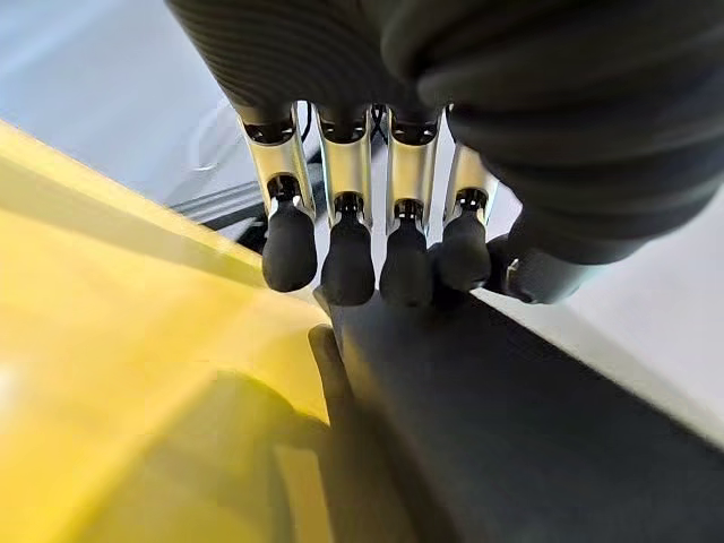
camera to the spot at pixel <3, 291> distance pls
14.7 centimetres
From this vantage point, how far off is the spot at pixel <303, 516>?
13.4 centimetres
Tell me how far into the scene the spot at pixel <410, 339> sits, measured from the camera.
12.6 centimetres
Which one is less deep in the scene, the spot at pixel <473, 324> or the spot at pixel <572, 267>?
The spot at pixel <572, 267>
